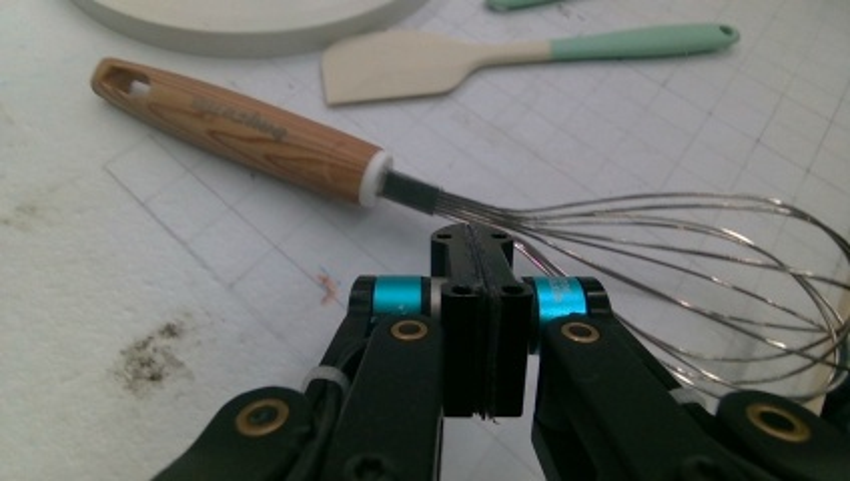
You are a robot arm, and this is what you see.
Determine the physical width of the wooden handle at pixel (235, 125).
0.022 meters

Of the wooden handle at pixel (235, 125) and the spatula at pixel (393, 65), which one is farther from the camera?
It's the spatula.

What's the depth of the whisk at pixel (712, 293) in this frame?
It's about 0.158 meters away.

